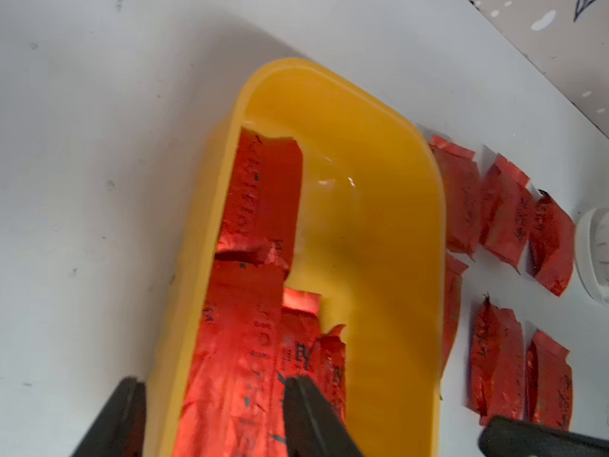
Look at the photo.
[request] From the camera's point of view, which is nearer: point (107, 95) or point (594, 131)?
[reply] Point (107, 95)
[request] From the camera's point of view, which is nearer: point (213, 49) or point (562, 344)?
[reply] Point (213, 49)
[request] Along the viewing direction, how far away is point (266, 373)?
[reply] 196 millimeters
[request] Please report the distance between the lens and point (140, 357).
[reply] 199 millimeters
